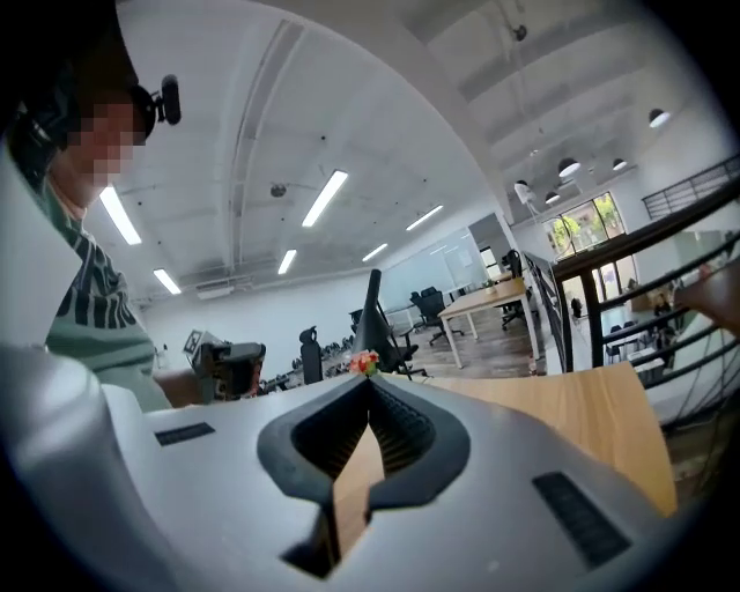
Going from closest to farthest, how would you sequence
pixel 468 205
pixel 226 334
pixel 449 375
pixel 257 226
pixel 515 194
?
pixel 449 375, pixel 257 226, pixel 226 334, pixel 468 205, pixel 515 194

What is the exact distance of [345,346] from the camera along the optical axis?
6092mm

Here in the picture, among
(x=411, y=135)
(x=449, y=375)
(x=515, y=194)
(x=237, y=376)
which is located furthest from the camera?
(x=515, y=194)

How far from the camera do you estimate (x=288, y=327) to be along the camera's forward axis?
518.5cm

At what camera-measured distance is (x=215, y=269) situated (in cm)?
373.7

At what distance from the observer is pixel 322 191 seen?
2.147 m

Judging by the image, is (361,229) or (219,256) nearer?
(219,256)

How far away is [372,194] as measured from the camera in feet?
13.317

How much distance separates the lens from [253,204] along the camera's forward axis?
2.708 meters

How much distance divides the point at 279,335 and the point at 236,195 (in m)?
4.049

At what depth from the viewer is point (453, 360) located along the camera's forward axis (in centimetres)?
228.1

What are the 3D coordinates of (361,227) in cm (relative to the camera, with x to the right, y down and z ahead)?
(-33.5, -215.0, 554.5)

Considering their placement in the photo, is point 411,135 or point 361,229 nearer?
point 411,135

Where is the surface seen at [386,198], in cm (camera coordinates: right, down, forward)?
(41.8, -258.1, 443.8)

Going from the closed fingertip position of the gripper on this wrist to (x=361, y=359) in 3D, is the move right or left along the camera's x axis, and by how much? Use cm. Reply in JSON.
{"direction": "left", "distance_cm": 4.1}

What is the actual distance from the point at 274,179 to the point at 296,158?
0.533m

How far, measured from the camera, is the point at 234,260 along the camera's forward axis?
3858mm

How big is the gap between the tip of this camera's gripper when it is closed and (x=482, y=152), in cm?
217.3

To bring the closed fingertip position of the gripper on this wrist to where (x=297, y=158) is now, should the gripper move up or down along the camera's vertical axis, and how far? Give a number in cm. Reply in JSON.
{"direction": "up", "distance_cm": 215.7}

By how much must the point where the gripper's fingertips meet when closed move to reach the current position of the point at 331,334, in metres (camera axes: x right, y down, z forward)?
(-1.417, 1.449, 5.889)

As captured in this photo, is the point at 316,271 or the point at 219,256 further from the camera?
the point at 316,271

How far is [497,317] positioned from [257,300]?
250.80 inches

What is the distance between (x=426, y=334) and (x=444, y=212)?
3.846m

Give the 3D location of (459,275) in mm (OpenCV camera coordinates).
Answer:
(2739, -516, 5080)

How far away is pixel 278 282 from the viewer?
5.068 meters

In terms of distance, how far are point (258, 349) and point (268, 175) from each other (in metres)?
3.180

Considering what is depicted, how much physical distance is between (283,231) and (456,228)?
492.6cm
